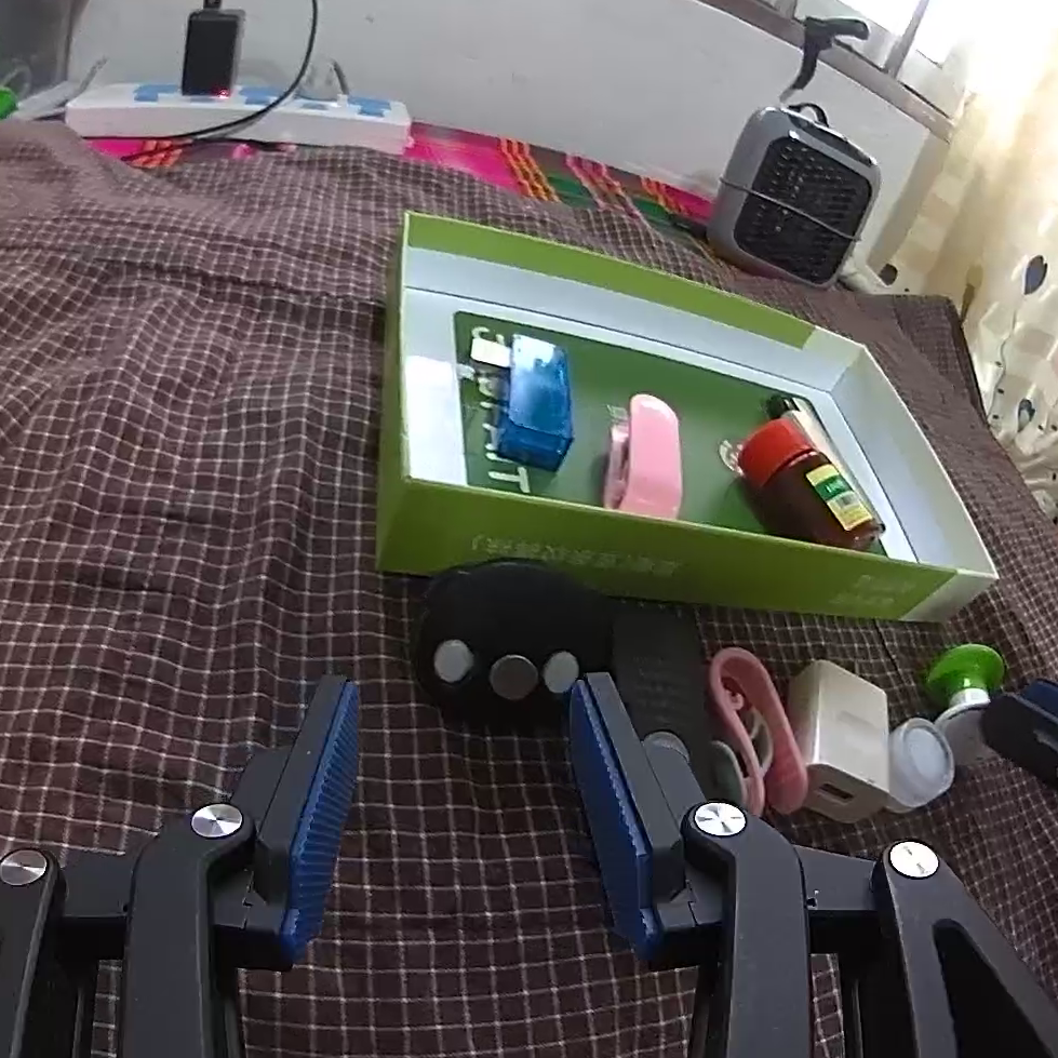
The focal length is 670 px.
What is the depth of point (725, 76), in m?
0.50
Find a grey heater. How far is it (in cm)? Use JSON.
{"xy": [795, 198], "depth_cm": 39.8}
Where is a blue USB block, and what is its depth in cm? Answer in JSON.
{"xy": [537, 383], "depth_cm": 21.6}
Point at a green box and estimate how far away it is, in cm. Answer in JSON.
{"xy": [633, 330], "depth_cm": 28.2}
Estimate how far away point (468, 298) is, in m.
0.27
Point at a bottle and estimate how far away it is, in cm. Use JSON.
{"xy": [801, 491], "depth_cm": 21.5}
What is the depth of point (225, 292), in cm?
24.0
